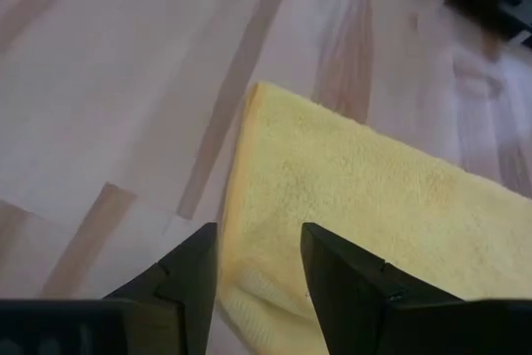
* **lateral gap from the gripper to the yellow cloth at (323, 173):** 47 mm to the right
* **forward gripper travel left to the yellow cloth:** 88 mm
